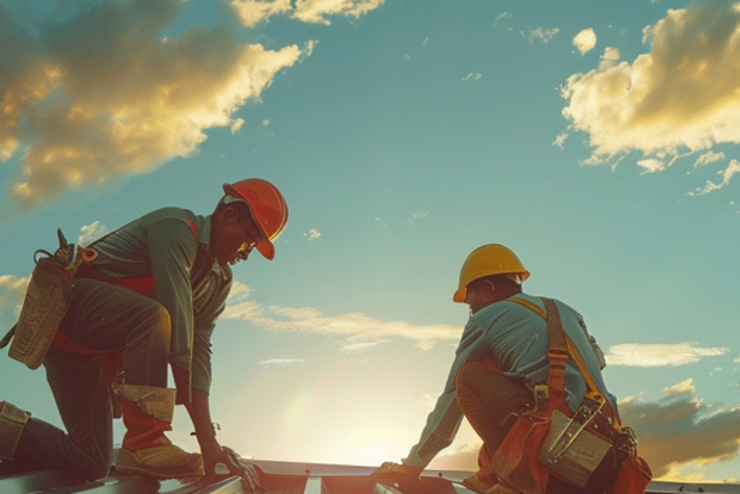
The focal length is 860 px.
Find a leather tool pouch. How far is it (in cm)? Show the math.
Location: (44, 301)
Endpoints: (20, 362), (66, 236)
Span in the image = sqrt((66 - 20)**2 + (362 - 236)**2) = 134 px
Real span ~ 37.7 cm
Depth = focal length * real span / span in the image = 860 * 37.7 / 134 = 242.0 cm
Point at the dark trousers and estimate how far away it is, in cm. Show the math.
Location: (96, 375)
Endpoints: (56, 466), (133, 292)
Span in the image = sqrt((133 - 56)**2 + (466 - 292)**2) = 190 px
Real span ~ 54.8 cm
Depth = focal length * real span / span in the image = 860 * 54.8 / 190 = 248.0 cm
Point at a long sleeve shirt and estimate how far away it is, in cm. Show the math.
Location: (513, 361)
Endpoints: (404, 461), (583, 322)
Span in the image = sqrt((583 - 404)**2 + (461 - 322)**2) = 227 px
Real span ~ 74.1 cm
Depth = focal length * real span / span in the image = 860 * 74.1 / 227 = 280.7 cm
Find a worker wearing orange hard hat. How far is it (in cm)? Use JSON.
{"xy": [126, 345], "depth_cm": 246.3}
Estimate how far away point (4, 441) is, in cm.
216.7
